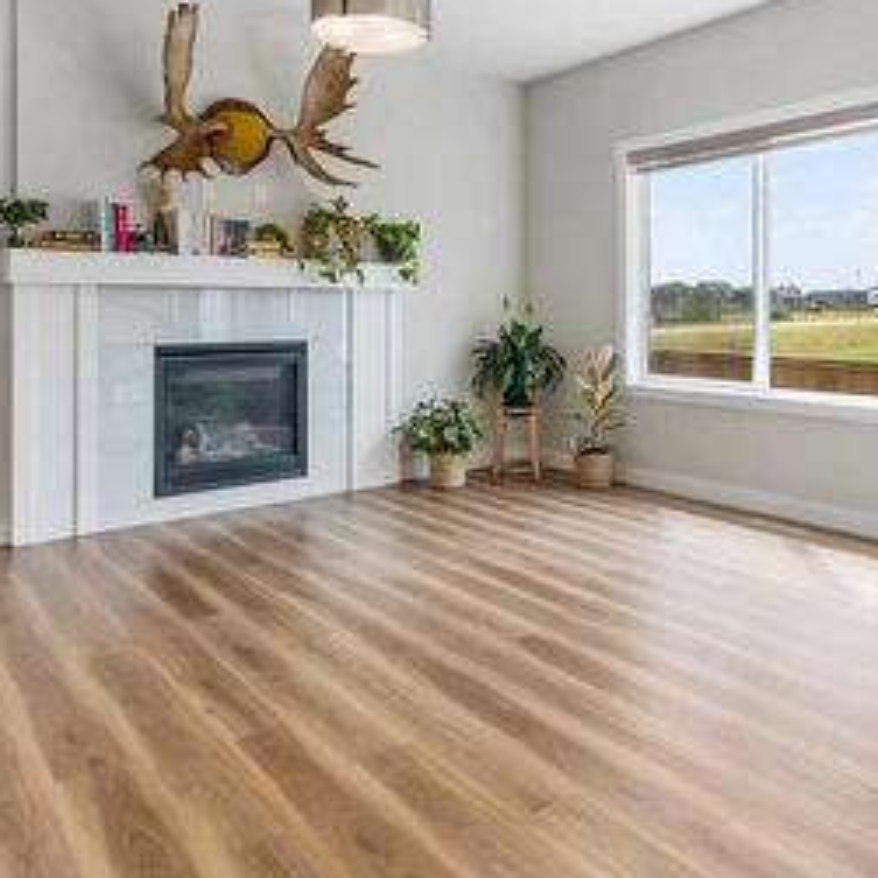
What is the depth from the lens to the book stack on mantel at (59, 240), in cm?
443.0
